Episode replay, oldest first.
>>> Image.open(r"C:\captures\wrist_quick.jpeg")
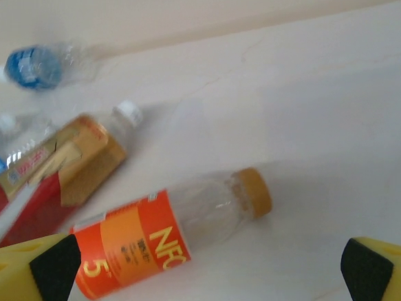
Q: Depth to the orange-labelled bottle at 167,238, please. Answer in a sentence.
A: Relative to the camera, the orange-labelled bottle at 167,238 sits at a depth of 0.184 m.
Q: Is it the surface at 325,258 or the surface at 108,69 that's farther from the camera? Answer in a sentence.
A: Comparing the surface at 325,258 with the surface at 108,69, the object at greater depth is the surface at 108,69.
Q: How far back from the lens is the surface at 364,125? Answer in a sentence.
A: The surface at 364,125 sits 0.261 m from the camera.
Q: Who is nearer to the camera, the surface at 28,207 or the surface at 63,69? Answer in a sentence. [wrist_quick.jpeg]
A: Depth-wise, of the surface at 28,207 and the surface at 63,69, the nearer is the surface at 28,207.
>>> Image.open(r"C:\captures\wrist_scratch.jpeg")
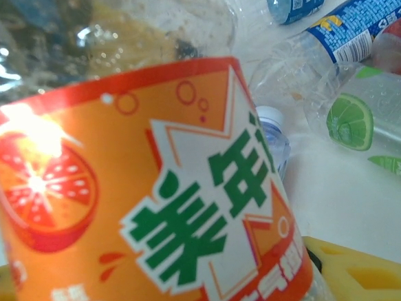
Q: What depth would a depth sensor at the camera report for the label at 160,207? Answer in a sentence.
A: The distance between the lens and the label at 160,207 is 0.046 m.
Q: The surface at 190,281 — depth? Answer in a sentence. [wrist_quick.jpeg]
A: The picture puts the surface at 190,281 at a depth of 0.212 m.
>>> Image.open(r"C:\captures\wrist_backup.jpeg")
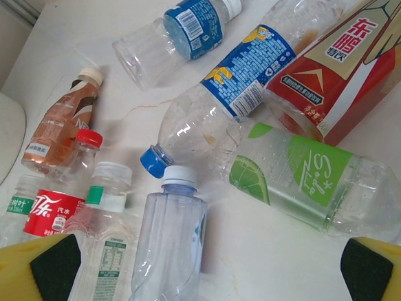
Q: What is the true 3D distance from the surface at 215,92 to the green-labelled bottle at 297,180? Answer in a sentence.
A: The distance from the surface at 215,92 to the green-labelled bottle at 297,180 is 0.106 m.
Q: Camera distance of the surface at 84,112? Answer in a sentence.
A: The range from the camera to the surface at 84,112 is 0.370 m.
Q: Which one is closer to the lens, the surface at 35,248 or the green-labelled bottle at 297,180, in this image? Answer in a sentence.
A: Of the two, the surface at 35,248 and the green-labelled bottle at 297,180, the one nearest the camera is the surface at 35,248.
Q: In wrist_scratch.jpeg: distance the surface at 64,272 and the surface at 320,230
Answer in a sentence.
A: From the surface at 64,272 to the surface at 320,230 it is 0.212 m.
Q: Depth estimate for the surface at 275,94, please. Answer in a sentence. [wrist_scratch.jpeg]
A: Measured from the camera, the surface at 275,94 is 0.262 m away.
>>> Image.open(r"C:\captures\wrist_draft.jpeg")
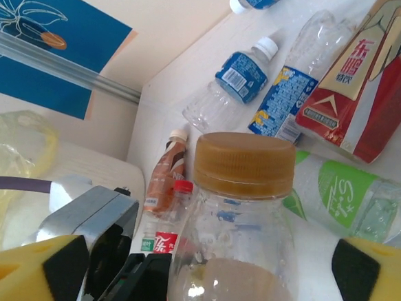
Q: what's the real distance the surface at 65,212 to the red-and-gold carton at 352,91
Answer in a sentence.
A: The direct distance between the surface at 65,212 and the red-and-gold carton at 352,91 works out to 0.208 m.
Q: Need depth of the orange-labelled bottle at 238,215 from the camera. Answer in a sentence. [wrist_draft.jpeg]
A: The z-distance from the camera to the orange-labelled bottle at 238,215 is 0.105 m.
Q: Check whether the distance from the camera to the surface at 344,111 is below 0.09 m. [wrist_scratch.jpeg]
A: No.
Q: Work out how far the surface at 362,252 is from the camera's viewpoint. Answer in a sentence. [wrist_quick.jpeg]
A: The surface at 362,252 sits 0.082 m from the camera.
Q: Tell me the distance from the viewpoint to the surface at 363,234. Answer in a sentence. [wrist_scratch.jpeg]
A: From where the picture was taken, the surface at 363,234 is about 0.197 m away.
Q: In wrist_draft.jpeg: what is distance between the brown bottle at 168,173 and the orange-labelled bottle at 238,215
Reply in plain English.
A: Straight-line distance, the brown bottle at 168,173 to the orange-labelled bottle at 238,215: 0.359 m.
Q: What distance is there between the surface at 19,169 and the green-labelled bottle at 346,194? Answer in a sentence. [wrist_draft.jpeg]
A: From the surface at 19,169 to the green-labelled bottle at 346,194 it is 0.471 m.
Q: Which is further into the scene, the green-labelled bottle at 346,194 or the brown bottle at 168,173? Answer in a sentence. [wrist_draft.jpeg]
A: Checking the green-labelled bottle at 346,194 against the brown bottle at 168,173, the farther from the camera turns out to be the brown bottle.
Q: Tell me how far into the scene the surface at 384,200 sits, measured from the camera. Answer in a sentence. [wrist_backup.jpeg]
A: The surface at 384,200 sits 0.158 m from the camera.
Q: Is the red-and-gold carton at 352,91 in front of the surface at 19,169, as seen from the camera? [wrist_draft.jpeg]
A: Yes.
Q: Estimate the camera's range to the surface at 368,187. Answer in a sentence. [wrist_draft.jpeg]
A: From where the picture was taken, the surface at 368,187 is about 0.184 m away.
